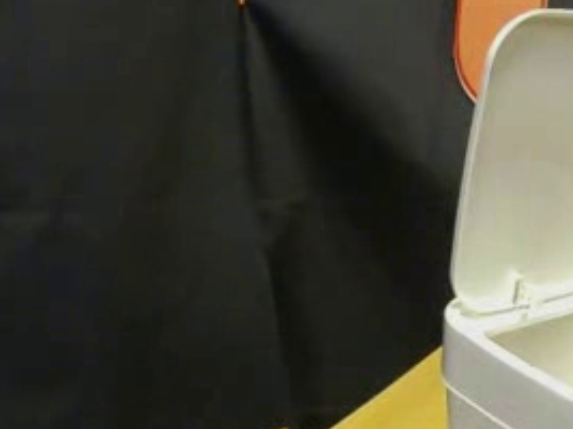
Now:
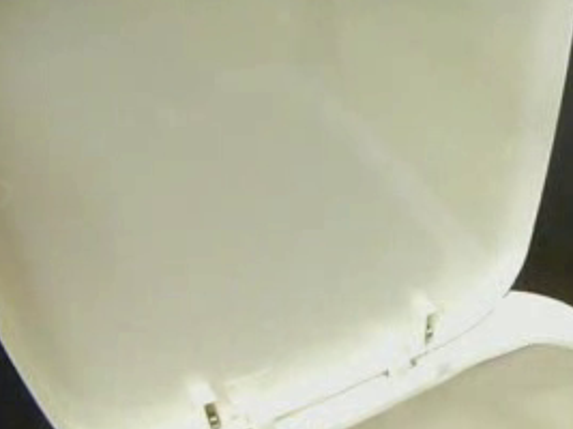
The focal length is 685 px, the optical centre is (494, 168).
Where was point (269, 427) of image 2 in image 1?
[537, 307]
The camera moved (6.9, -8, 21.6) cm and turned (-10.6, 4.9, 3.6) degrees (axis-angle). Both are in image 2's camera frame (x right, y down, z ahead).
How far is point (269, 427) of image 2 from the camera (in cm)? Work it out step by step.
Match in image 1: (537, 307)
Lens distortion: too large to triangulate
Depth ≈ 20.5 cm
